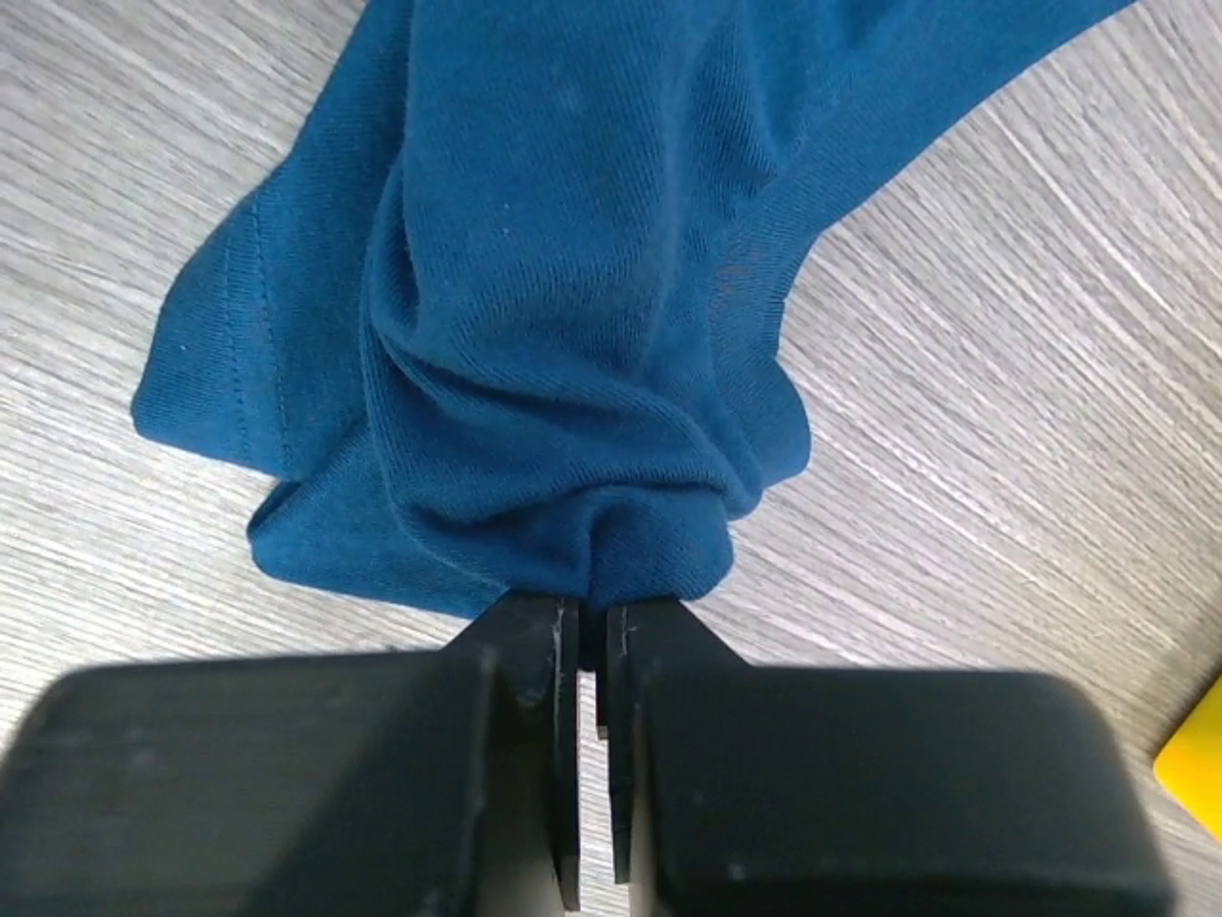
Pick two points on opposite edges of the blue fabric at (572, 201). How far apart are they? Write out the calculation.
Physical span ≈ 9.4 cm
Edge pixels: (347, 46), (776, 343)
Span in the image = √((776 - 347)² + (343 - 46)²) = 522 px
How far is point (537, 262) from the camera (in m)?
0.109
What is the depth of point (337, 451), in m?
0.135
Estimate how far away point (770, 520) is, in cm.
18.0
